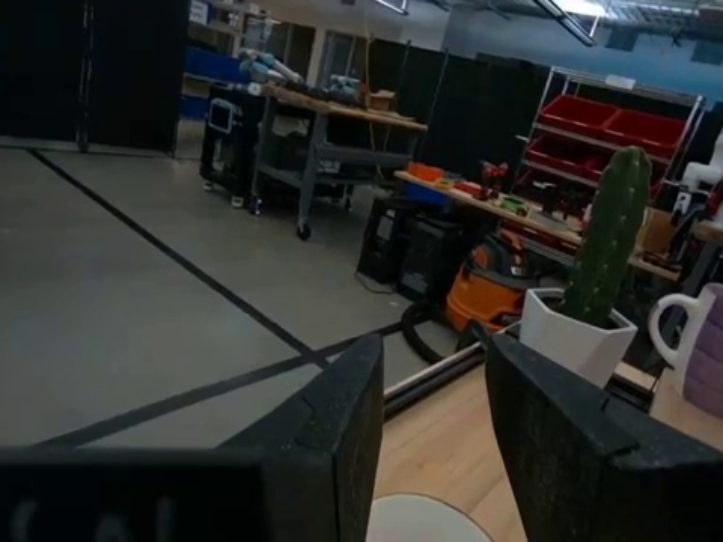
**Is the spot at pixel 163,155 in excess of 30 feet from the lens?
A) No
B) Yes**
A

**is the spot at pixel 186,371 behind the spot at pixel 458,109 depth-wise
A) No
B) Yes**
A

**I'd like to know how much farther the spot at pixel 402,288 is than the spot at pixel 506,462 from where the camera is.
A) 34.8 feet
B) 10.5 feet
C) 5.8 feet
D) 19.1 feet**
B

**Find the distance between the spot at pixel 561,176 and the camera.
A) 24.8 feet
B) 12.4 feet**
B

**If you measured straight from the spot at pixel 6,247 to the spot at pixel 186,371 with a ruler, what would you get?
A) 9.9 feet
B) 2.1 feet
C) 4.5 feet
D) 1.0 feet**
C

**Length of the straight line joining the spot at pixel 402,288 and the spot at pixel 163,155?
A) 10.5 feet
B) 5.4 feet**
A

**i need the depth for the spot at pixel 6,247
A) 8.6 feet
B) 15.9 feet
C) 4.7 feet
D) 2.6 feet**
A

